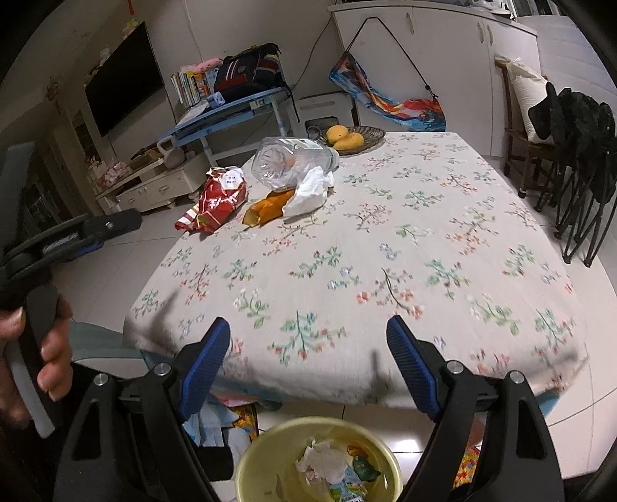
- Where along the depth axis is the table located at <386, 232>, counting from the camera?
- ~23.1 centimeters
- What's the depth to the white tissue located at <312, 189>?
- ~26.9 centimeters
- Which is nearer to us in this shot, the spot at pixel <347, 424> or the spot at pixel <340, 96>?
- The spot at pixel <347, 424>
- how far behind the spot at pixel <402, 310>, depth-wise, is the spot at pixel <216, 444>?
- ~14.0 centimeters
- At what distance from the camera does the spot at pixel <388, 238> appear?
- ~22.3 centimeters
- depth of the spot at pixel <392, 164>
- ~34.2 centimeters
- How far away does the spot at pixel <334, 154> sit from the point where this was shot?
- ~35.2 centimeters
